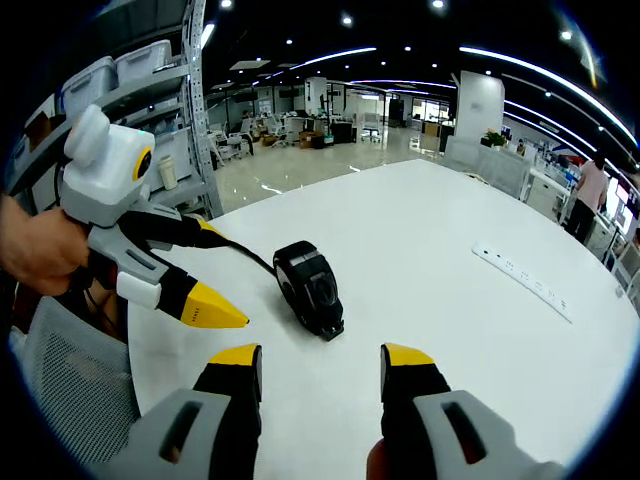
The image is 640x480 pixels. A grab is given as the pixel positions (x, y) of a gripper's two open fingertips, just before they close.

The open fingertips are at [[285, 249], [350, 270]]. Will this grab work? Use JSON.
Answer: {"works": false, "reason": "slips"}

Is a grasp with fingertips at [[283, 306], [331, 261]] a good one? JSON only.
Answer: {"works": true}

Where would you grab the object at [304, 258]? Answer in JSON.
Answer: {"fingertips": [[266, 292], [342, 268]]}

